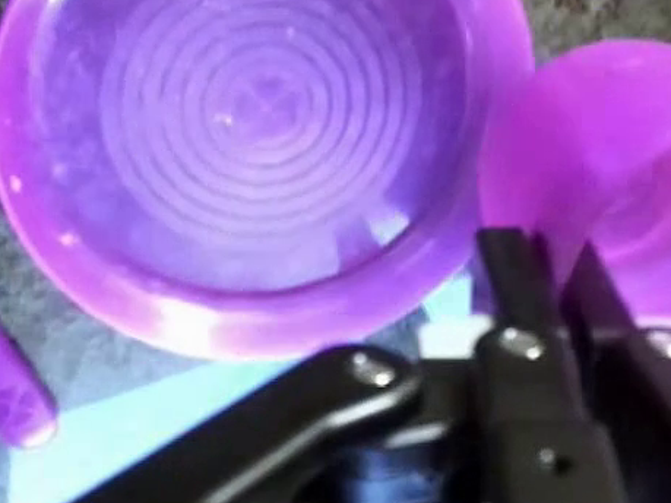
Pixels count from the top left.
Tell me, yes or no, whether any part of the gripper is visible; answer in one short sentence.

Yes, part of the gripper is visible.

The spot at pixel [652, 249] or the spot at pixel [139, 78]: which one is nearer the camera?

The spot at pixel [652, 249]

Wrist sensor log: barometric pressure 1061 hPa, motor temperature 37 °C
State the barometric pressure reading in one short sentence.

The barometric pressure is 1061 hPa.

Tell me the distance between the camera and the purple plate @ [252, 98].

37.0 centimetres

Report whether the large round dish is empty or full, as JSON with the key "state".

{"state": "empty"}

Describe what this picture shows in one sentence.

A black gripper reaches in near a round purple dish with concentric rings, with a pinkish-purple round item beside it and part of another purple object at the left edge.

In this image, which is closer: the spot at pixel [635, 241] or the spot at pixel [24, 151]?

The spot at pixel [635, 241]

